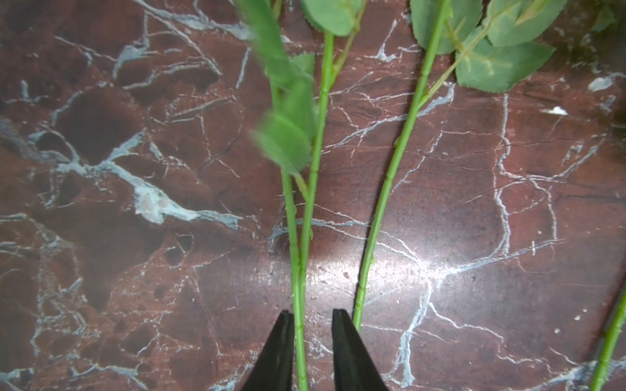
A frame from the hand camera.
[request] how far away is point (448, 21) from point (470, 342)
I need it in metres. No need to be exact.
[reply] Around 0.19 m.
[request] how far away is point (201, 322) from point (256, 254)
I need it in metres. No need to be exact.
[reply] Around 0.06 m.
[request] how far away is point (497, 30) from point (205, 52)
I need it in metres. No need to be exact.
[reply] Around 0.16 m.
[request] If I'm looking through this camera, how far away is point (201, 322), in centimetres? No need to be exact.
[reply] Around 15 cm.
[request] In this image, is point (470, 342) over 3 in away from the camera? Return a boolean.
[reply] True
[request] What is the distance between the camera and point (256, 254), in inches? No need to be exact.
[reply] Around 6 in.
